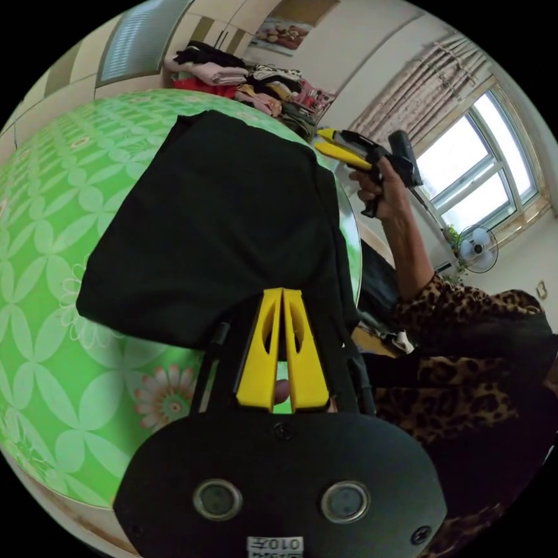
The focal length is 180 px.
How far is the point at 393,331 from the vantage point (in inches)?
24.83

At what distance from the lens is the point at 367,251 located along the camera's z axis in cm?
65.5

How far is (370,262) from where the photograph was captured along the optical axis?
640mm

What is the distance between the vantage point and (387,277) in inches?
25.93

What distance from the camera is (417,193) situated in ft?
5.147

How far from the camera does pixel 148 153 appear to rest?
7.57 inches

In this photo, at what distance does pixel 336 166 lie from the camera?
1.355 metres

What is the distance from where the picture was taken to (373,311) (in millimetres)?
591
